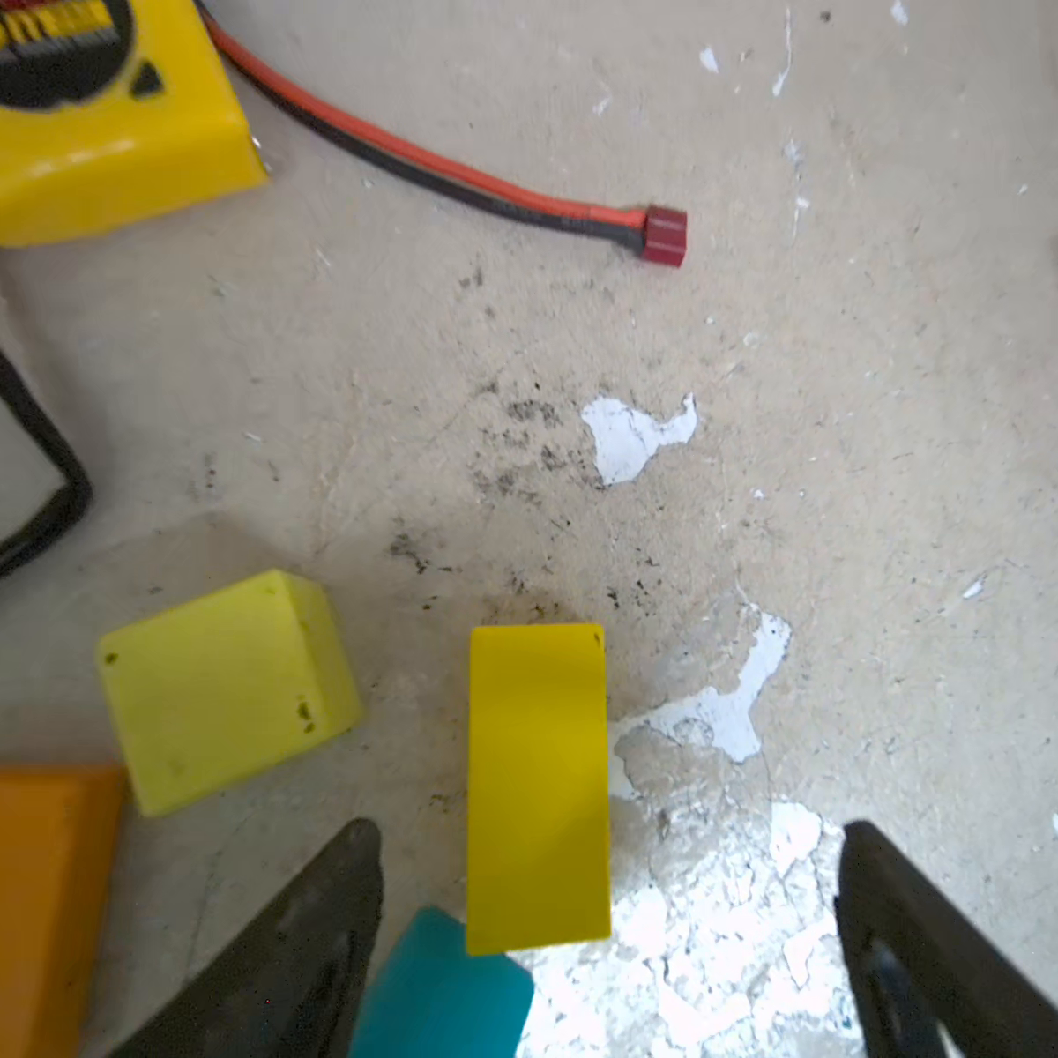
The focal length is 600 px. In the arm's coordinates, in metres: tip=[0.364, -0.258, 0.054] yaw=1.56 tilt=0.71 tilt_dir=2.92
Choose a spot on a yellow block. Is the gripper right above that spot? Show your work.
Yellow block: at (540, 887)
Spot straight below the gripper: (584, 829)
Offset right in the image ≈ -0.009 m
Offset up in the image ≈ -0.009 m
Image right, in the arm's axes = (cos(yaw), sin(yaw)) = (cos(1.56), sin(1.56)) = (0.011, 1.000)
Image up, in the arm's axes = (-sin(yaw), cos(yaw)) = (-1.000, 0.011)
Move = offset right × image right + offset up × image up = -0.009 × (0.011, 1.000) + (-0.009) × (-1.000, 0.011) = (0.009, -0.009) m
New position = tip + move = (0.364, -0.258) + (0.009, -0.009) = (0.373, -0.267) m
Distance to move = √(0.009² + (-0.009)²) = 0.013 m
Lined up (within 0.02 m)? 0.013 < 0.02, so yes
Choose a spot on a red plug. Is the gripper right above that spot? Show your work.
Red plug: at (663, 226)
Spot straight below the gripper: (584, 829)
Offset right in the image ≈ 0.021 m
Offset up in the image ≈ 0.131 m
Image right, in the arm's axes = (cos(yaw), sin(yaw)) = (cos(1.56), sin(1.56)) = (0.011, 1.000)
Image up, in the arm's axes = (-sin(yaw), cos(yaw)) = (-1.000, 0.011)
Move = offset right × image right + offset up × image up = 0.021 × (0.011, 1.000) + 0.131 × (-1.000, 0.011) = (-0.131, 0.022) m
New position = tip + move = (0.364, -0.258) + (-0.131, 0.022) = (0.233, -0.236) m
Distance to move = √((-0.131)² + 0.022²) = 0.133 m
Lined up (within 0.02 m)? 0.133 ≥ 0.02, so no
